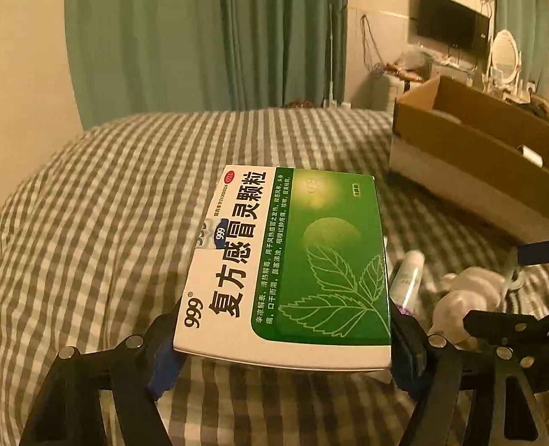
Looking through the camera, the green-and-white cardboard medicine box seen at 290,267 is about 97mm away.
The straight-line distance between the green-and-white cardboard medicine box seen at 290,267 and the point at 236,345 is 36mm.
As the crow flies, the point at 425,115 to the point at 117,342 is 309mm.
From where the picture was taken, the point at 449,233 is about 214mm away.
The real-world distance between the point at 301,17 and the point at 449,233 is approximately 2029mm.
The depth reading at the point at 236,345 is 79mm.
